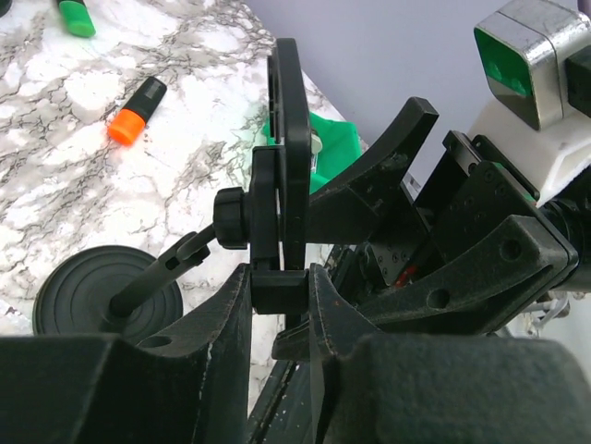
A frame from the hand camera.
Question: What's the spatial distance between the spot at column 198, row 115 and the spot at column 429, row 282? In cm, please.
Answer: 39.4

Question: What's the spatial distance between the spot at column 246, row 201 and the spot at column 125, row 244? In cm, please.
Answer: 22.0

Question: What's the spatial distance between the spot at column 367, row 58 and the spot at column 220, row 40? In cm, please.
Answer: 26.6

